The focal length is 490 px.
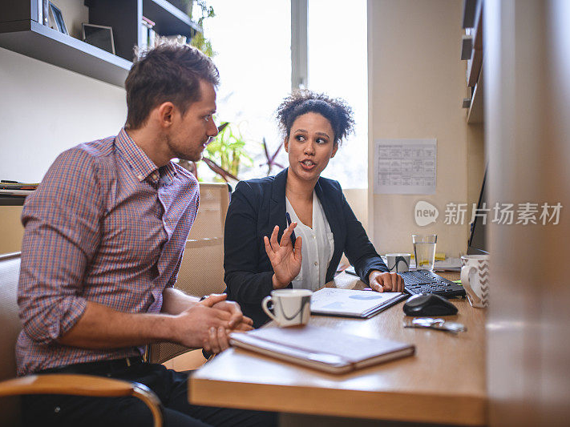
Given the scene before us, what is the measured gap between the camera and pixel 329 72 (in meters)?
3.21

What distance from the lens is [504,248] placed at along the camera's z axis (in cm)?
50

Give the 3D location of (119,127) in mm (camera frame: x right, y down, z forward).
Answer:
(-949, -493, 2817)

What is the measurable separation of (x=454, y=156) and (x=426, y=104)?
0.96 ft

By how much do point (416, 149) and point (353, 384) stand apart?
80.0 inches

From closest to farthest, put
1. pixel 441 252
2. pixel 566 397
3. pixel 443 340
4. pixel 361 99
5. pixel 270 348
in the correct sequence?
pixel 566 397 < pixel 270 348 < pixel 443 340 < pixel 441 252 < pixel 361 99

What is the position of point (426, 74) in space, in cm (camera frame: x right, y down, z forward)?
(71, -69, 248)

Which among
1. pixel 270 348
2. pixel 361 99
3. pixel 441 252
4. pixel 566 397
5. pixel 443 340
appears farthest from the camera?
pixel 361 99

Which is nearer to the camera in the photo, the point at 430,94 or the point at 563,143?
the point at 563,143

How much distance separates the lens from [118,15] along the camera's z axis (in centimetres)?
256

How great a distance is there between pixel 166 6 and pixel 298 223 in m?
1.78

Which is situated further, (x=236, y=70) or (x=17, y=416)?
(x=236, y=70)

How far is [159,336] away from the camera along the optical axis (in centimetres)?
103

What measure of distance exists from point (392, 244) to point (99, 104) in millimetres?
1735

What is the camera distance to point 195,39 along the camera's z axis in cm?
318

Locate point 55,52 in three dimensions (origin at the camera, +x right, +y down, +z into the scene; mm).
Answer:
(-1017, -715, 2169)

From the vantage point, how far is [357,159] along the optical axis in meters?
3.12

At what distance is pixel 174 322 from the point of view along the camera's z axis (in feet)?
3.40

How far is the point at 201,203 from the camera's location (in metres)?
2.15

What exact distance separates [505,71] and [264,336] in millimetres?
511

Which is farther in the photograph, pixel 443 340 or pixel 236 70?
pixel 236 70

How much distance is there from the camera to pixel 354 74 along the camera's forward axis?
125 inches

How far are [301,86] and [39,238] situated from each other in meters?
2.54
